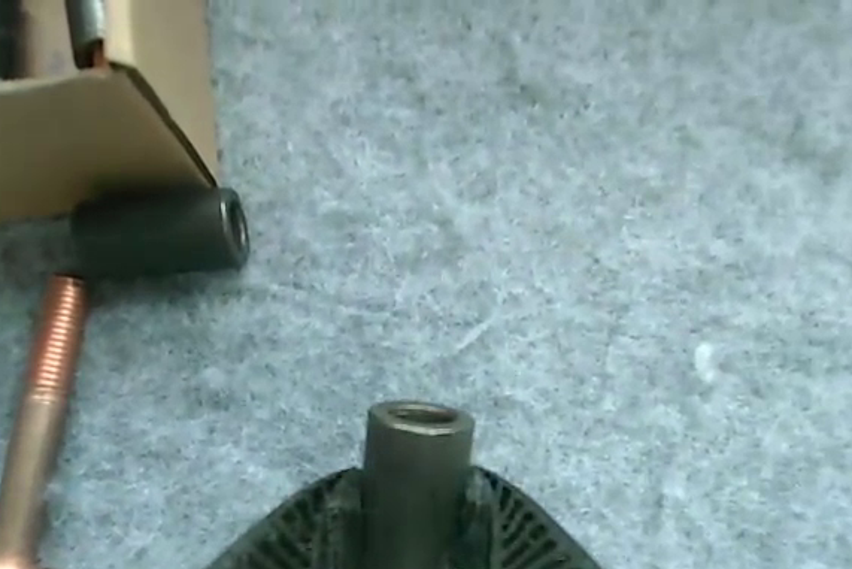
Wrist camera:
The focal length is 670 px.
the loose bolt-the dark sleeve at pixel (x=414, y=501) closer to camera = dark sleeve
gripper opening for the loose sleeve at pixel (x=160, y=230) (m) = 0.02
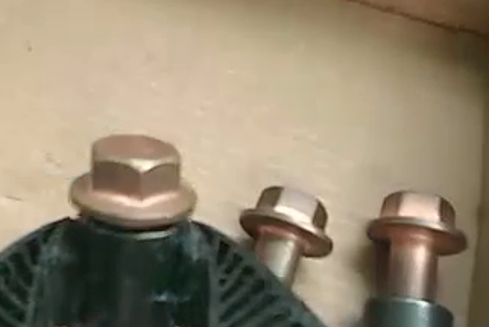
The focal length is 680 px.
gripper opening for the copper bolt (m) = 0.02
